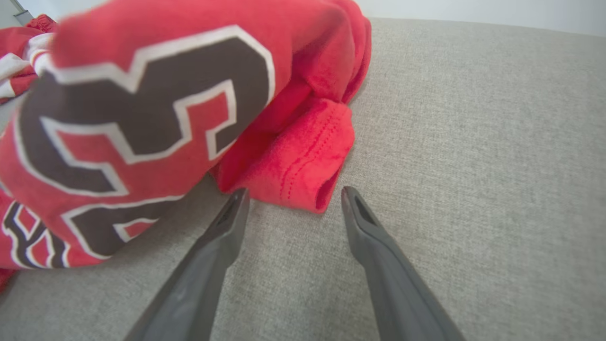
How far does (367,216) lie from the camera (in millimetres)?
91

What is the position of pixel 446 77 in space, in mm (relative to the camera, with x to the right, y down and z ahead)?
(100, -79, 159)

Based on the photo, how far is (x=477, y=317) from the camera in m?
0.082

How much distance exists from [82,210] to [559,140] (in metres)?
0.223

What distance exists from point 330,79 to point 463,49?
0.477ft

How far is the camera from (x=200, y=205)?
0.420 ft

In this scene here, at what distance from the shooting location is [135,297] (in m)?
0.107

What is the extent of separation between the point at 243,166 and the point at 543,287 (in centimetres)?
14.1

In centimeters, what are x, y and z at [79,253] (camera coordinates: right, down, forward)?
(-10.4, 3.0, 10.2)

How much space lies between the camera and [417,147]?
0.411 ft

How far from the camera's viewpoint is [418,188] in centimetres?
11.2

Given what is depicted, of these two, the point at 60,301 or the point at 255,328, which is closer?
the point at 255,328

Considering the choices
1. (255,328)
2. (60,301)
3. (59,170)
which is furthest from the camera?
(60,301)

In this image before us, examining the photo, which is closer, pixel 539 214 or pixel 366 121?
pixel 539 214

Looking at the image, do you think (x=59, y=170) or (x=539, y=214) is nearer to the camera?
(x=59, y=170)

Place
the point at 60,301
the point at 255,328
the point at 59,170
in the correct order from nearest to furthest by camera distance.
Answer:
the point at 59,170 < the point at 255,328 < the point at 60,301

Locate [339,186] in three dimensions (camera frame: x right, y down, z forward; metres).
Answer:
(0.018, -0.001, 0.119)

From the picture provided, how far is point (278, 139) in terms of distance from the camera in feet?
0.410

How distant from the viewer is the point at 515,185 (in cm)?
10.6

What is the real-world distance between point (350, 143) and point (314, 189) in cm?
3.4

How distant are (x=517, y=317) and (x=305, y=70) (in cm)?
13.1

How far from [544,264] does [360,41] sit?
0.445 feet

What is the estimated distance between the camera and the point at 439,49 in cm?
18.5
